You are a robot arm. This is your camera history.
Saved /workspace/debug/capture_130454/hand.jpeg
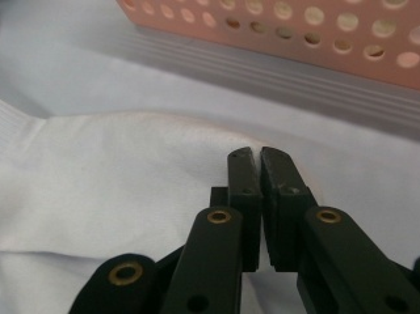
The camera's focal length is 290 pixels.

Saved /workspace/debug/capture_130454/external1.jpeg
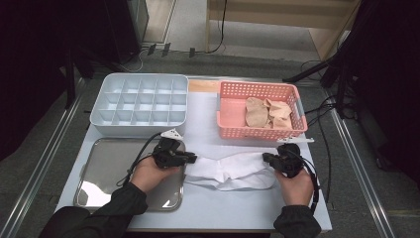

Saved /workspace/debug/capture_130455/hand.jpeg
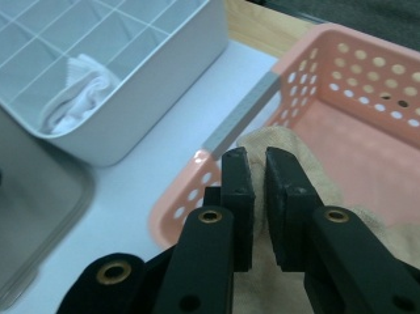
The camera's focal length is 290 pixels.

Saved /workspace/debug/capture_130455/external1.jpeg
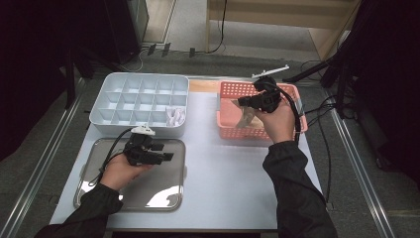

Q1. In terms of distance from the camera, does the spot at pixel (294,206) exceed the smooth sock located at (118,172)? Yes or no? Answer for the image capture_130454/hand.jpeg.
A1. No

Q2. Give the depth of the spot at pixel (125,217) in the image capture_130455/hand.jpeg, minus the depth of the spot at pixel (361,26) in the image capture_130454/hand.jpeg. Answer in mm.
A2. 162 mm

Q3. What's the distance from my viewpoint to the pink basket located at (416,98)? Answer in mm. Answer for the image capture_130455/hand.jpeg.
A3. 208 mm

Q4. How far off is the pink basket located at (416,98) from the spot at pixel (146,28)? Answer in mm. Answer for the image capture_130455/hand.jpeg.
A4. 269 mm

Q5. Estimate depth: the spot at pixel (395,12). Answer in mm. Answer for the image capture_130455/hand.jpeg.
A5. 1118 mm

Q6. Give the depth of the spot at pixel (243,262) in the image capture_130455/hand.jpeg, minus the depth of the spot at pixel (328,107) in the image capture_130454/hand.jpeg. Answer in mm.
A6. -71 mm

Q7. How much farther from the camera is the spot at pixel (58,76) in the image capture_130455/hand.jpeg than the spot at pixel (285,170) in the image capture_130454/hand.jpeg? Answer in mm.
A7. 244 mm

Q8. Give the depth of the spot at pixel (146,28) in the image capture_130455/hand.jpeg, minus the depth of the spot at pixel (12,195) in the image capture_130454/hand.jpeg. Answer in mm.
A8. 138 mm

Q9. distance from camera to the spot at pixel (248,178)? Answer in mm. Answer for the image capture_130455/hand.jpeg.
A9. 89 mm

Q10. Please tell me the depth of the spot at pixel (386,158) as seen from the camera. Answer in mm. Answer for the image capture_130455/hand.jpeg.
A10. 240 mm

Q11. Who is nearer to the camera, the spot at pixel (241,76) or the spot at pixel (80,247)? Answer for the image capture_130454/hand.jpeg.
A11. The spot at pixel (80,247)

